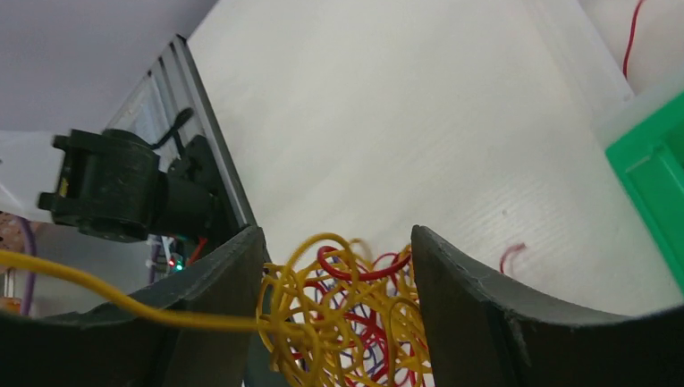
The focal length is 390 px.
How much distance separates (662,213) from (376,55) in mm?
242

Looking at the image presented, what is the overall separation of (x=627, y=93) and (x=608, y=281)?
3.93 inches

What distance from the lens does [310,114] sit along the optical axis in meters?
0.373

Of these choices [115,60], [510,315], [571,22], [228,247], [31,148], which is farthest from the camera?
[115,60]

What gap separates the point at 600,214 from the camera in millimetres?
220

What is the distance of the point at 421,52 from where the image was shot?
31.6 cm

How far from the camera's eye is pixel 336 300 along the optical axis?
299mm

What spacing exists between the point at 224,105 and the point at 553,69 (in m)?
0.346

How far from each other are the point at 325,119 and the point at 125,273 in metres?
0.344

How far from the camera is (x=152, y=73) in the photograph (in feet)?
1.919

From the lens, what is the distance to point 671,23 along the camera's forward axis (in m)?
0.219

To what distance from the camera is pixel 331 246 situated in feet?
1.052

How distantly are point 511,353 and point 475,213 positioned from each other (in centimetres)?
20.8

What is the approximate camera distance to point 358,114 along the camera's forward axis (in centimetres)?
33.8

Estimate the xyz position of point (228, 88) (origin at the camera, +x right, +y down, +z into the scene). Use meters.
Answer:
(-0.137, -0.127, 0.463)

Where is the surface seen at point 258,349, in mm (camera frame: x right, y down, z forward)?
(-72, 136, 337)

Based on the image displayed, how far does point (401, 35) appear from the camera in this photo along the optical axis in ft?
1.090

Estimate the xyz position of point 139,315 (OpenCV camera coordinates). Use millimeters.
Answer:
(-34, 20, 64)

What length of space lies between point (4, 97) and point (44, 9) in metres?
0.152

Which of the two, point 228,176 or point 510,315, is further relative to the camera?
point 228,176

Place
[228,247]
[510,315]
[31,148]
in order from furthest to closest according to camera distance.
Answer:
[31,148]
[228,247]
[510,315]

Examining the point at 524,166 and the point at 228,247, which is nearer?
the point at 228,247

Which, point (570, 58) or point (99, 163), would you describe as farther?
point (99, 163)
